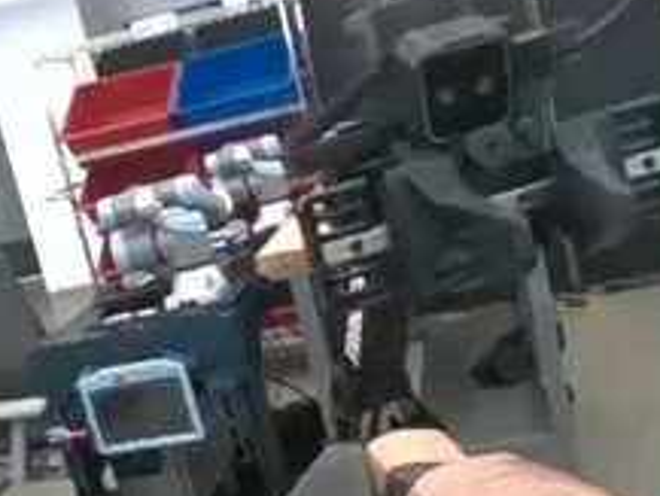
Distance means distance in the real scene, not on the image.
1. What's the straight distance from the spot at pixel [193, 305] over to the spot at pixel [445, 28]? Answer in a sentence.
I'd say 2.13 m.
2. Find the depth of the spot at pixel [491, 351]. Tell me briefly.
3.40 m, roughly.
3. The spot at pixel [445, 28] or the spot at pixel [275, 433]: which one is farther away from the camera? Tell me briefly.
Farther: the spot at pixel [275, 433]
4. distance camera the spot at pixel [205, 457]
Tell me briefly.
Maybe 2.81 m.
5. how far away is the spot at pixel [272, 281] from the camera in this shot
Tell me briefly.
Depth: 2.79 m.
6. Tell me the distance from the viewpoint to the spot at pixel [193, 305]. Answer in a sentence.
It's about 2.56 m away.
